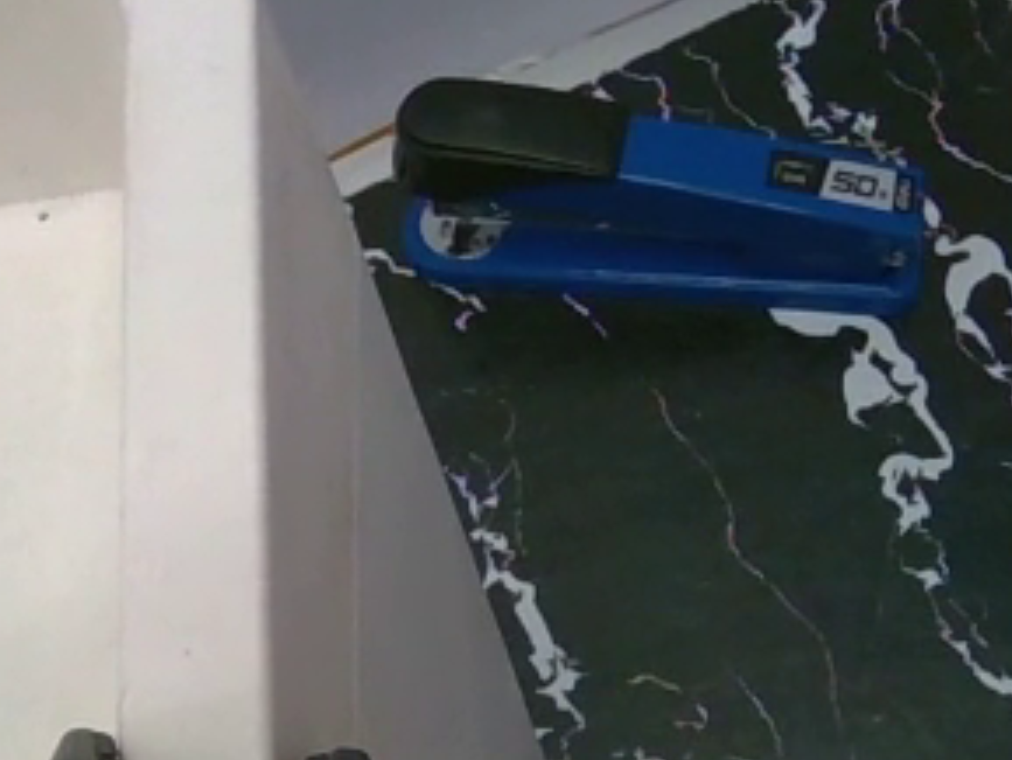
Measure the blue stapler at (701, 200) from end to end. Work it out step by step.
True size ≈ 14.5 cm
Edge pixels: (395, 177), (923, 217)
Size in the image = √((923 − 395)² + (217 − 177)²) = 530 px
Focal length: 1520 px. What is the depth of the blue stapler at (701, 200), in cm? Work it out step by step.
Distance = focal length × true size ÷ size in the image = 1520 × 14.5 ÷ 530 = 41.6 cm
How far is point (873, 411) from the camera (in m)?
0.419
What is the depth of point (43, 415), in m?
0.185
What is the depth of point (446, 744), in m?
0.216
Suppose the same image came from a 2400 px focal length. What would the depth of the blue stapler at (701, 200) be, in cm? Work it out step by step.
Distance = focal length × true size ÷ size in the image = 2400 × 14.5 ÷ 530 = 65.7 cm
